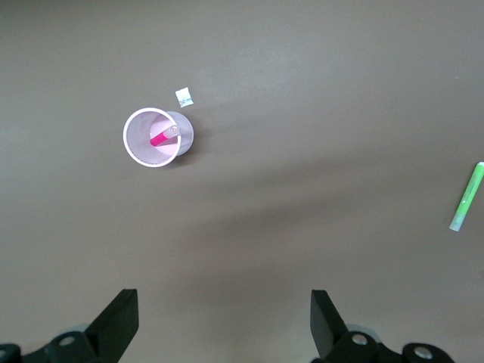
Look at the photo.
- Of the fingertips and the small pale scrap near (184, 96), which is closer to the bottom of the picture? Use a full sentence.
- The fingertips are closer to the bottom edge than the small pale scrap near (184, 96).
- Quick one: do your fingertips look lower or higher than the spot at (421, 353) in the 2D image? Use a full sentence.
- The fingertips are higher in the 2D image.
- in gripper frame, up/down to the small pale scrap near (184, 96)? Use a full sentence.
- The up/down move of the end effector in its own frame that lines it up with the small pale scrap near (184, 96) is 18.8 centimeters up.
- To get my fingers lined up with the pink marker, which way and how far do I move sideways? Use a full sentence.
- The side-to-side move that centers the gripper on the pink marker is 9.6 centimeters left.
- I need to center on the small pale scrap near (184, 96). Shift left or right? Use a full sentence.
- The lateral correction needed for the small pale scrap near (184, 96) is to the left.
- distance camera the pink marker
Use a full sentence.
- The range from the camera to the pink marker is 42.9 centimeters.
